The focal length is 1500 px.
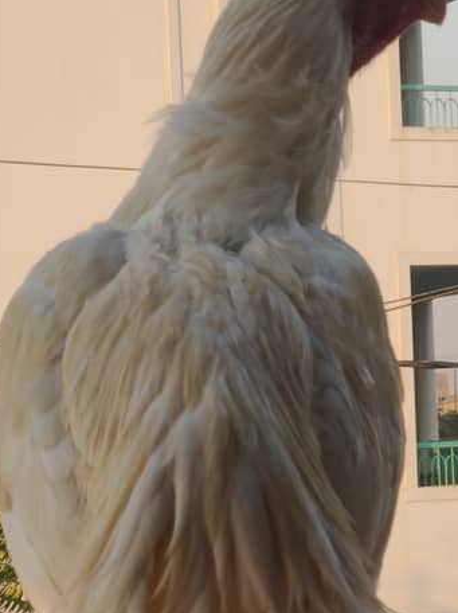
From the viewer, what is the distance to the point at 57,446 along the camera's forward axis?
2.24 m

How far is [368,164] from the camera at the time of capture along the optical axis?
48.2 feet

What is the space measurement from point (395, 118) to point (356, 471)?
12730 millimetres

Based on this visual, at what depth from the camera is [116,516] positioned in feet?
6.66

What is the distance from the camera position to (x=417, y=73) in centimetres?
1666

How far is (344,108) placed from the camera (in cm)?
274

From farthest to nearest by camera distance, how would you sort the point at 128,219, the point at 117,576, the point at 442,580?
the point at 442,580 > the point at 128,219 > the point at 117,576

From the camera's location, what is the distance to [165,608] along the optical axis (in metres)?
1.98

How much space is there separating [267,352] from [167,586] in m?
0.37

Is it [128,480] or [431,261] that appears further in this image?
[431,261]

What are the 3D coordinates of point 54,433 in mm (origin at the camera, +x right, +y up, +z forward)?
(-262, -191, 2252)

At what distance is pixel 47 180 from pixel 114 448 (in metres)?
12.1

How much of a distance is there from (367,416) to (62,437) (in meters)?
0.47

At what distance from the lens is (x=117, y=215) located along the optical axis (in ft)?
8.46

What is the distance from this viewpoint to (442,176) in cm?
1480

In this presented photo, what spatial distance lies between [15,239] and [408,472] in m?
4.31

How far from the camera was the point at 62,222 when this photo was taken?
1404 cm

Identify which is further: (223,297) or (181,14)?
(181,14)

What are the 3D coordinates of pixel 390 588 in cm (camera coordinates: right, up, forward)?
(155, -270, 1422)

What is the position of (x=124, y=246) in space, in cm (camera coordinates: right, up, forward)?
(-16, 9, 232)

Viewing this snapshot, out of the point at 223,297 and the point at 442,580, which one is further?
the point at 442,580

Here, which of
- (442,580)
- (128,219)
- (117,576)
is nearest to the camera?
(117,576)

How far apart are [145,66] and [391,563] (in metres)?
5.24
